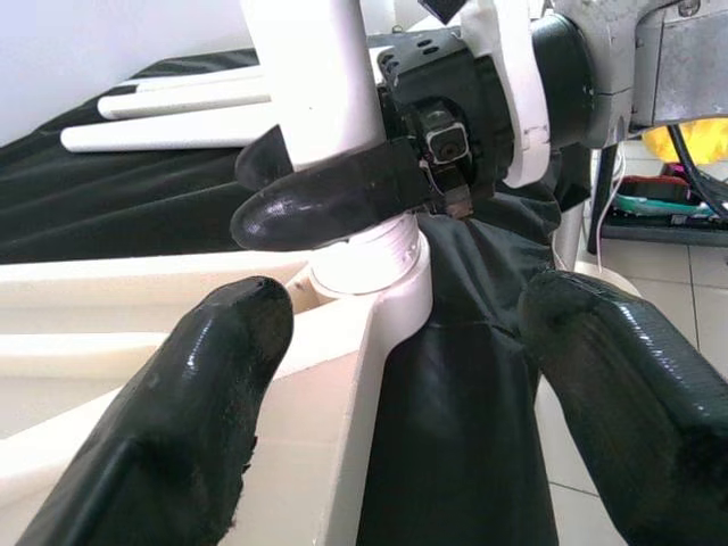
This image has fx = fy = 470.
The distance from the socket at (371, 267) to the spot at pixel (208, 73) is sixty-eight centimetres.
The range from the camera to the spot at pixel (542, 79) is fifteen centimetres.
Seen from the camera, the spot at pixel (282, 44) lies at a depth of fifteen centimetres.
